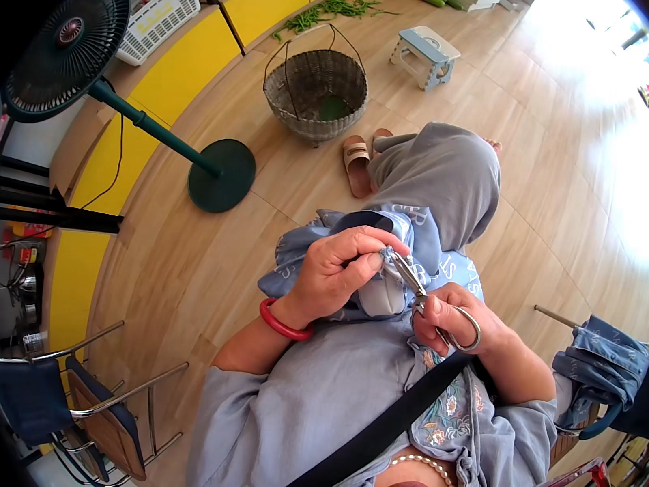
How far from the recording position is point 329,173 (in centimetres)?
89.9

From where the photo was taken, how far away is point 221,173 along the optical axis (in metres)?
0.886

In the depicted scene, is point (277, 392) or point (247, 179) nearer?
point (277, 392)

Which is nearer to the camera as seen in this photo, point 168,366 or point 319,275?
point 319,275

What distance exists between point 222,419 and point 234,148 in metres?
0.941

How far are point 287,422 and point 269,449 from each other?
33mm

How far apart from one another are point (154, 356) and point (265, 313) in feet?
3.541

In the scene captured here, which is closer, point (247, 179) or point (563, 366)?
point (563, 366)

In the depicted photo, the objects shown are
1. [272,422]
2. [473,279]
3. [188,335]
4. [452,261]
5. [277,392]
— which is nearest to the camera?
[272,422]

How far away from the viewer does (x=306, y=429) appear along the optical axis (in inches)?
6.70

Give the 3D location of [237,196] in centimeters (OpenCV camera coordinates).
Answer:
(-33.0, -18.2, 89.5)

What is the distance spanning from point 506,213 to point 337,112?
805mm

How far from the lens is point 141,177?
3.219 feet

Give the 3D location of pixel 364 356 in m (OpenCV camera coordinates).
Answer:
(0.041, 0.118, 0.240)

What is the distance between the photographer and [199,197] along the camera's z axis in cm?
89.7

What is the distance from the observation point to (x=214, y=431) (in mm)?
172

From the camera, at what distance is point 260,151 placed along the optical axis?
0.914 meters

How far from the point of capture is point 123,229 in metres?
0.964

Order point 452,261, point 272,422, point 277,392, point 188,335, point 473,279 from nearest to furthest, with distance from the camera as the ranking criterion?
point 272,422 → point 277,392 → point 452,261 → point 473,279 → point 188,335

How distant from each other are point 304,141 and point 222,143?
346 millimetres

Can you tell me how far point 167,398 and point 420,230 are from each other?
1475 mm

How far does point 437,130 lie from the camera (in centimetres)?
33.9

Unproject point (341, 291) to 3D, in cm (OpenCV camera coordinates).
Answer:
(1.5, 4.3, 22.1)
